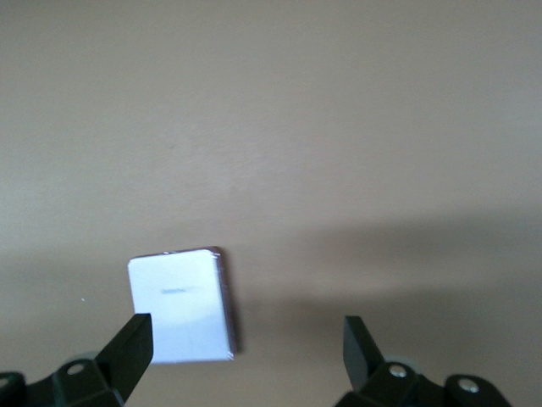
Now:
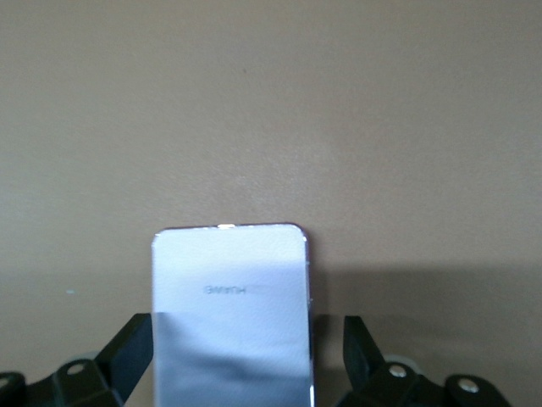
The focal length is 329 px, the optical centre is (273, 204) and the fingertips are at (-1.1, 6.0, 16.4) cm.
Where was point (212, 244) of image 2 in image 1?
[162, 265]
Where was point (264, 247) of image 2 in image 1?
[192, 264]
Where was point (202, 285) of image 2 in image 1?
[160, 289]
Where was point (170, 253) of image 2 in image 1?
[138, 273]
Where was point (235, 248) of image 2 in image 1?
[176, 266]
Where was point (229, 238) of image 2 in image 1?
[171, 261]
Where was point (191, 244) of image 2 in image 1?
[150, 266]
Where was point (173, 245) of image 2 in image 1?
[139, 267]
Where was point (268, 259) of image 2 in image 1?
[195, 271]
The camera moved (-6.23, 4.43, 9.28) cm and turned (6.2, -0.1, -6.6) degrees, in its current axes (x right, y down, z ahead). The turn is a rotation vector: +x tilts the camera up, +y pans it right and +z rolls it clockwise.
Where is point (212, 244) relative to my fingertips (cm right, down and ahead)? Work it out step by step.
Match in image 1: (162, 265)
Lens distortion: small
With the camera's turn undone = (162, 265) rotated by (-6.2, 0.1, 6.6) degrees = (151, 289)
Shift in x = 151 - 212 = -61 px
Pixels from centre = 151 - 273 = -122 px
Depth = (focal length · move right - pixels from centre · move ahead) / shift = (329 · (-6.23) - (-122) · 9.28) / (-61) = (-2049.67 - (-1132.16)) / (-61) = -917.51 / (-61) = 15.0 cm
Right of the camera = (x - centre x) · depth / focal length = (212 - 273) · 15.0 / 329 = -2.8 cm
Down from the camera = (y - centre y) · depth / focal length = (244 - 204) · 15.0 / 329 = 1.8 cm
From the fingertips = (right, down, depth) - fingertips = (-2.8, 1.8, 15.0) - (-1.1, 6.0, 16.4) = (-1.7, -4.2, -1.4) cm
Between the fingers? no
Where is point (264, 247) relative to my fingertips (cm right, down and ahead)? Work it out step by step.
Match in image 1: (192, 264)
Lens distortion: small
With the camera's turn undone = (192, 264) rotated by (-6.2, 0.1, 6.6) degrees = (182, 292)
Shift in x = 182 - 264 = -82 px
Pixels from centre = 182 - 273 = -91 px
Depth = (focal length · move right - pixels from centre · move ahead) / shift = (329 · (-6.23) - (-91) · 9.28) / (-82) = (-2049.67 - (-844.48)) / (-82) = -1205.19 / (-82) = 14.7 cm
Right of the camera = (x - centre x) · depth / focal length = (264 - 273) · 14.7 / 329 = -0.4 cm
Down from the camera = (y - centre y) · depth / focal length = (247 - 204) · 14.7 / 329 = 1.9 cm
From the fingertips = (right, down, depth) - fingertips = (-0.4, 1.9, 14.7) - (-1.1, 6.0, 16.4) = (0.7, -4.1, -1.7) cm
Between the fingers? no
